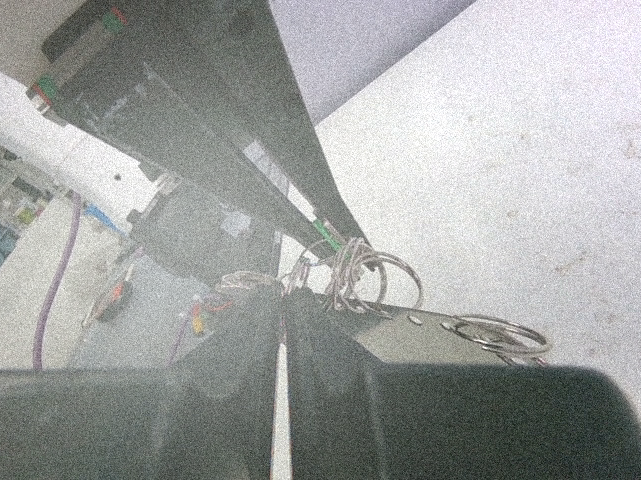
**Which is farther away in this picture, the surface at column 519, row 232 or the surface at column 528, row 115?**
surface at column 528, row 115

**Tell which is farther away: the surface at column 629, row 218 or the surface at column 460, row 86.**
surface at column 460, row 86

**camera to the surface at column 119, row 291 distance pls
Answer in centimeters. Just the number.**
76.2

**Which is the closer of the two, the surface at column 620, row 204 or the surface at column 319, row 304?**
surface at column 319, row 304

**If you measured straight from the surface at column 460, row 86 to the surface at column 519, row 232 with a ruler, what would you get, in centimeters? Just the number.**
22.0

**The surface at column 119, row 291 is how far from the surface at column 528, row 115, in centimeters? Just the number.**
69.3

